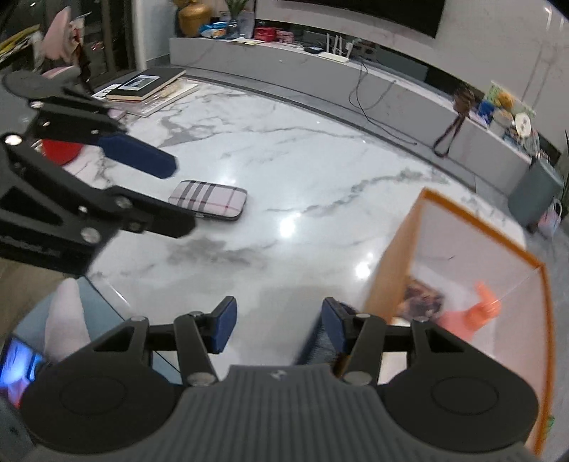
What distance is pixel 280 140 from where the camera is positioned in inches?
19.64

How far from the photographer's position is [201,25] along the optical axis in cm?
170.2

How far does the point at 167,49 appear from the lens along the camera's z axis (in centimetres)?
210.2

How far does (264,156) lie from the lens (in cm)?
45.8

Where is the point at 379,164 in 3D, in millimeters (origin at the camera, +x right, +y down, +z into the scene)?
(198, -150, 489)

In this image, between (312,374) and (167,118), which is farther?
(167,118)

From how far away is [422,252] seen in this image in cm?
32.1

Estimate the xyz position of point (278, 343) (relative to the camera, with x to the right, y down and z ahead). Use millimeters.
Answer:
(-2, 107, 262)

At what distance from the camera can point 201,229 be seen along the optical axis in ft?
1.127

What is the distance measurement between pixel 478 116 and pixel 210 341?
1.923m

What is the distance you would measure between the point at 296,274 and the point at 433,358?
259mm

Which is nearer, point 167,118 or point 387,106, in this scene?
point 167,118

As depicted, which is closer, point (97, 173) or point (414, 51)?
point (97, 173)

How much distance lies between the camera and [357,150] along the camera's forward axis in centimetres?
50.8

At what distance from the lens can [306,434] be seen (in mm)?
39

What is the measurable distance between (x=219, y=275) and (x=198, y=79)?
6.851 feet

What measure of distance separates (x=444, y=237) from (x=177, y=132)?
514mm

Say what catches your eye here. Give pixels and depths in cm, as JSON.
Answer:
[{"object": "plaid case", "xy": [209, 200], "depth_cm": 34.4}]
